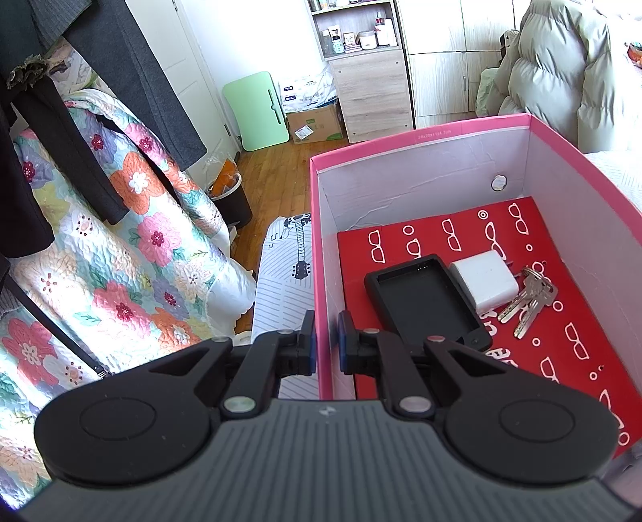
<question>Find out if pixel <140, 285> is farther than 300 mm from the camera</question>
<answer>yes</answer>
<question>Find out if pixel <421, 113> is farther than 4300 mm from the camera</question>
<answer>no</answer>
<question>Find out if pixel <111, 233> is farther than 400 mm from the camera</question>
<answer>yes</answer>
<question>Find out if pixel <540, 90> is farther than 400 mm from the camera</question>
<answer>yes</answer>
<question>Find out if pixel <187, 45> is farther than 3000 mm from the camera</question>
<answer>no</answer>
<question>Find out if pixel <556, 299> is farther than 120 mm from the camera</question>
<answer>yes</answer>
